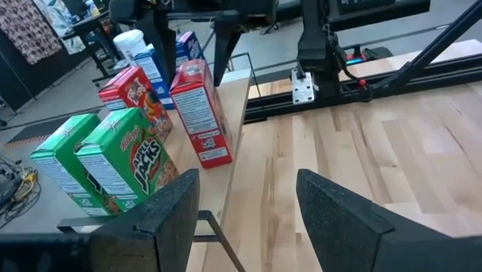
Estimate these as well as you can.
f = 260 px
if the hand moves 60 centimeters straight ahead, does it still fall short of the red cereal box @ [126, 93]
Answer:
No.
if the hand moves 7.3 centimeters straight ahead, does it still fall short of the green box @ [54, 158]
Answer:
Yes.
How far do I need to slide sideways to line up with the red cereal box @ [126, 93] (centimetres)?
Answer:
Maybe 15 centimeters left.
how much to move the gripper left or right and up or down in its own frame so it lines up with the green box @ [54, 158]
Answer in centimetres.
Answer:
In the tool frame, pointing the fingers straight at the green box @ [54, 158] calls for a shift of 19 centimeters left and 6 centimeters down.
